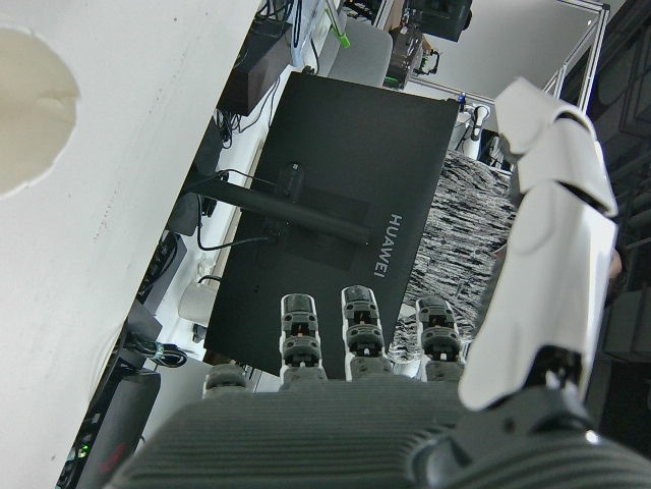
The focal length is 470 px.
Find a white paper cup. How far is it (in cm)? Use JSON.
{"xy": [31, 102], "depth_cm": 23.0}
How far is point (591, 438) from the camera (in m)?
0.085
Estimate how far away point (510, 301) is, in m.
0.104
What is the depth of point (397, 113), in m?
0.810
